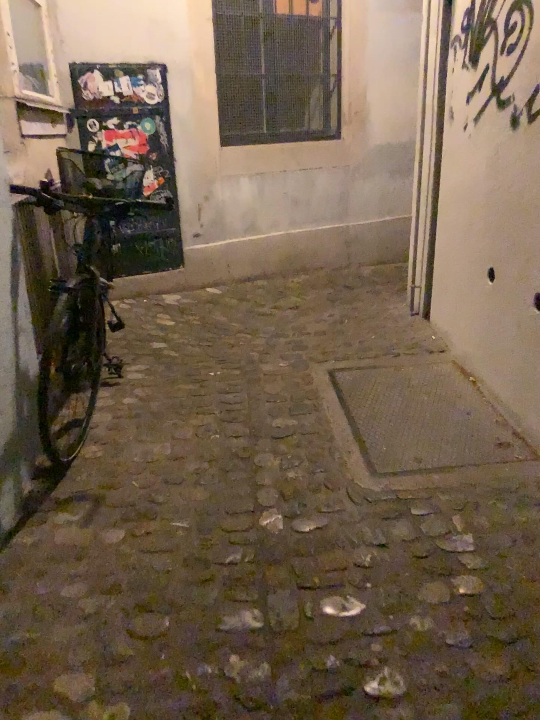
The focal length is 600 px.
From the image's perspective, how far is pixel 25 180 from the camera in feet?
7.46

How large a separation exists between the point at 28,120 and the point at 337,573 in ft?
7.76

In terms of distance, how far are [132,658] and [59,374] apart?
1.03 meters

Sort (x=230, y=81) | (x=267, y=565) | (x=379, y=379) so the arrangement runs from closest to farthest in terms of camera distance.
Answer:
1. (x=267, y=565)
2. (x=379, y=379)
3. (x=230, y=81)

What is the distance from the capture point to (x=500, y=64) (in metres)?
2.33

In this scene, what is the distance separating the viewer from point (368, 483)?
2.12 meters

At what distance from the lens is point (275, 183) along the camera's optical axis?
4.35 m

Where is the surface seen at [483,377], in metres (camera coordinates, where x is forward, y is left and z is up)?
(2.73, -0.98, -0.11)

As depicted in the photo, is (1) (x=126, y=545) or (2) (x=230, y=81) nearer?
(1) (x=126, y=545)

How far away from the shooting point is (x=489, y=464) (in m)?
2.18

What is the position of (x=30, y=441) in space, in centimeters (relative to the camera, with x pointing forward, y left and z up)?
(208, 83, -31)

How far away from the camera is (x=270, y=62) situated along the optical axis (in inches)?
163

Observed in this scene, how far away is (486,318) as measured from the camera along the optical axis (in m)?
2.66

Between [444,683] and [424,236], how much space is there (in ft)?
8.30

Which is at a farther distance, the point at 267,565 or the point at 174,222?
the point at 174,222

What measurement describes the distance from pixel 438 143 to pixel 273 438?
1788 millimetres

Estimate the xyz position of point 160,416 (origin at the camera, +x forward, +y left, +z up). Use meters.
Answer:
(2.60, 0.47, -0.28)

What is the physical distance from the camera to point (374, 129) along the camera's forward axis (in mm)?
4637

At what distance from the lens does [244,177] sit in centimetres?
422

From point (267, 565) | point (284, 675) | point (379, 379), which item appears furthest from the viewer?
point (379, 379)

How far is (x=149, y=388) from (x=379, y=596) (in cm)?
153

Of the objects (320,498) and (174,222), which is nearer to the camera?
(320,498)

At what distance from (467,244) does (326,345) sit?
89 cm
